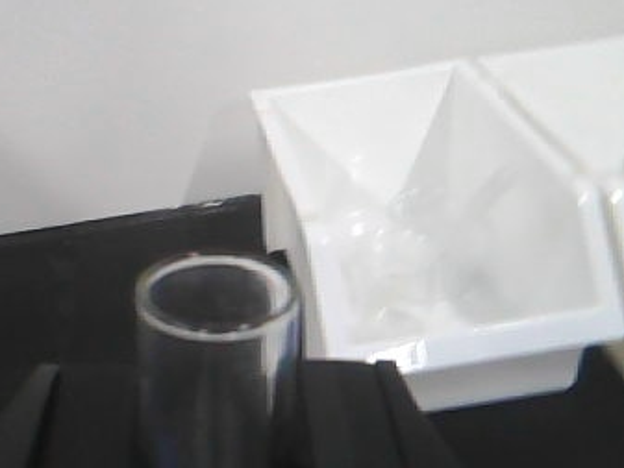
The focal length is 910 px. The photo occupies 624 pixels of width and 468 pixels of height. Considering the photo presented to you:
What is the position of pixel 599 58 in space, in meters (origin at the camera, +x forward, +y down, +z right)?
(0.649, -0.122, 0.197)

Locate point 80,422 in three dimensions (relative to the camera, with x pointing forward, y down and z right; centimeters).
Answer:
(9.8, 2.0, -2.5)

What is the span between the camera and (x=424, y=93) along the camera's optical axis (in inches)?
24.82

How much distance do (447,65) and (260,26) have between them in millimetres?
135

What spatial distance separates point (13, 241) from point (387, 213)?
0.28 meters

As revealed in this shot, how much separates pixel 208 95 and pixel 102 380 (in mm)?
577

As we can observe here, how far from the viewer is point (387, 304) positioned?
56.4 cm

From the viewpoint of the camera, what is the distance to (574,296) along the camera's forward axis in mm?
486

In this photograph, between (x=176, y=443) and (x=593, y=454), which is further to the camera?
(x=593, y=454)

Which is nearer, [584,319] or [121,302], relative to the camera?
[584,319]

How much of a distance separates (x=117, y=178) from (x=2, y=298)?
0.432 feet

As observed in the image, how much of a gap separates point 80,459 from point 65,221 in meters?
0.63

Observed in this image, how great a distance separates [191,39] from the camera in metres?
0.64

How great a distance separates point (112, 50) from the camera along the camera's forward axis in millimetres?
635

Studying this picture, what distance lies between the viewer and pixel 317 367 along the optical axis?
0.11 meters

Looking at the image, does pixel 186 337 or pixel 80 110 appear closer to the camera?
pixel 186 337

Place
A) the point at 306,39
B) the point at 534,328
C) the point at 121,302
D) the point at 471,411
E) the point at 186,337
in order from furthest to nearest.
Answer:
the point at 306,39 > the point at 121,302 > the point at 471,411 > the point at 534,328 > the point at 186,337

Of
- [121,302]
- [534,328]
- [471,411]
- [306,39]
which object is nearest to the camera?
[534,328]

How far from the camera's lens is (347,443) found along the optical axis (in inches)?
3.77

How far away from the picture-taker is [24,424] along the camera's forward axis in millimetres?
94

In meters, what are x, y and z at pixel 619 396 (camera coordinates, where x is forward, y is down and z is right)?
(0.525, 0.088, 0.167)

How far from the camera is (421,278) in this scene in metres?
0.59

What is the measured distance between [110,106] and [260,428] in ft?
1.93
